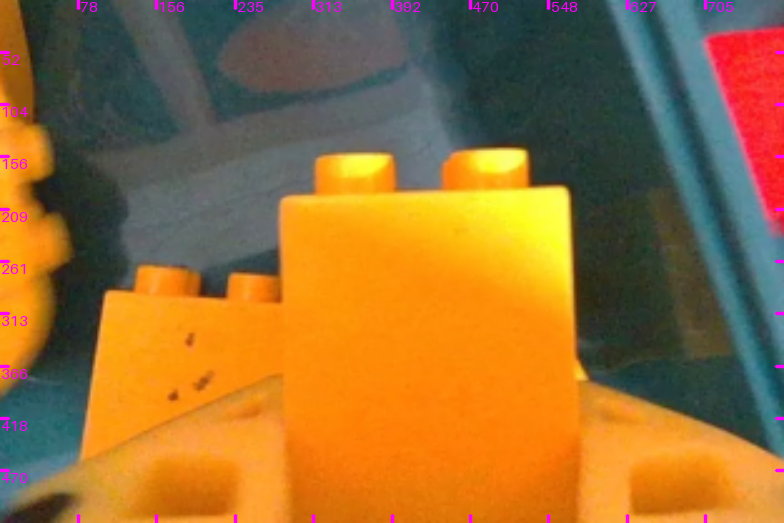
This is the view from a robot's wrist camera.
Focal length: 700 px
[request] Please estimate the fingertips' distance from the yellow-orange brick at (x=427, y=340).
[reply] approximately 2.3 cm
